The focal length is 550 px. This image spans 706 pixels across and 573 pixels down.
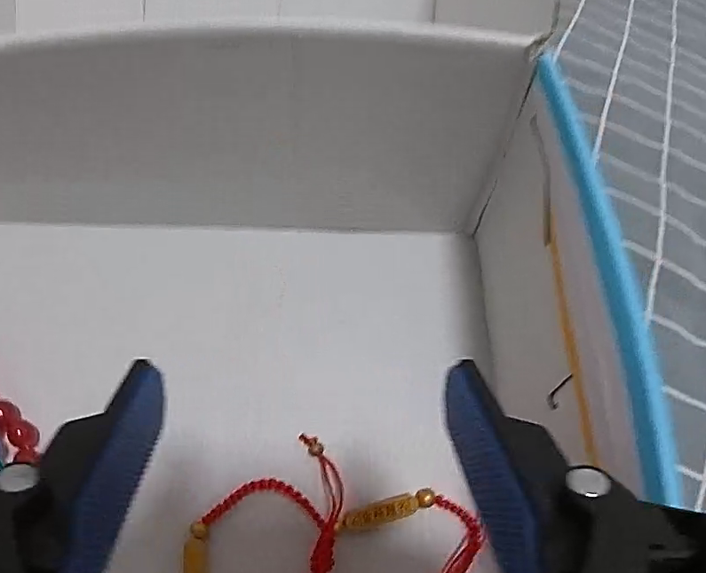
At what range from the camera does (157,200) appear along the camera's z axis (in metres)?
0.249

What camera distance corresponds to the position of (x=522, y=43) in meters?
0.177

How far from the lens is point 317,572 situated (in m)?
0.191

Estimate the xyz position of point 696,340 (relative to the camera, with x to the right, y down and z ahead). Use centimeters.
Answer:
(18.3, 3.2, 24.9)

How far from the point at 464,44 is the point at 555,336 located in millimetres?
105

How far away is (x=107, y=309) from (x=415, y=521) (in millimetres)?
169

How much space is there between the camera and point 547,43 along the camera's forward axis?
0.584ft

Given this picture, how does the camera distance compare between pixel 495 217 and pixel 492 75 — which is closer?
pixel 492 75

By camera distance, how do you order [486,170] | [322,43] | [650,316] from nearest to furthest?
[322,43]
[486,170]
[650,316]

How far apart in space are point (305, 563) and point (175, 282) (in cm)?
14.2

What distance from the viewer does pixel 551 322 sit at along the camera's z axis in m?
0.175

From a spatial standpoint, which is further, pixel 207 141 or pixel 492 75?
pixel 207 141

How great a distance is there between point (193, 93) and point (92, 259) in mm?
112

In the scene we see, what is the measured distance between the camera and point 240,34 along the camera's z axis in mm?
172

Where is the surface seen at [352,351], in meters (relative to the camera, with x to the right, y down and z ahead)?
(0.000, 0.029, 0.242)

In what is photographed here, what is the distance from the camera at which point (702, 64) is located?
1.337 ft

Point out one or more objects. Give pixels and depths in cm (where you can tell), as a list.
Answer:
- red cord bracelet (332,555)
- white box (206,121): 20.7 cm

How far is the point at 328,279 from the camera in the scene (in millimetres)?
259
